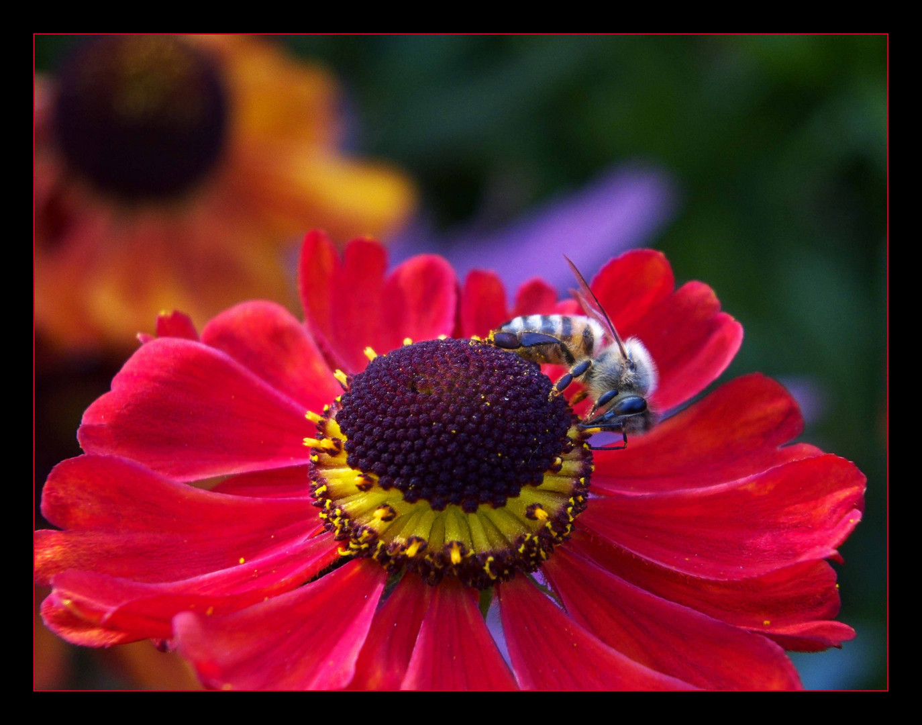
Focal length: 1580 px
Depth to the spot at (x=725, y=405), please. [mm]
Close to 121 mm.

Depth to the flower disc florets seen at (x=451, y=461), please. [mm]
Close to 108 mm.

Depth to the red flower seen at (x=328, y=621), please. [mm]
Close to 106 mm.

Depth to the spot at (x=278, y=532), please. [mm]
Close to 115 mm.

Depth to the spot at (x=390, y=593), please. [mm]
Close to 110 mm.

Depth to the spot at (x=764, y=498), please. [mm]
Close to 112 mm.

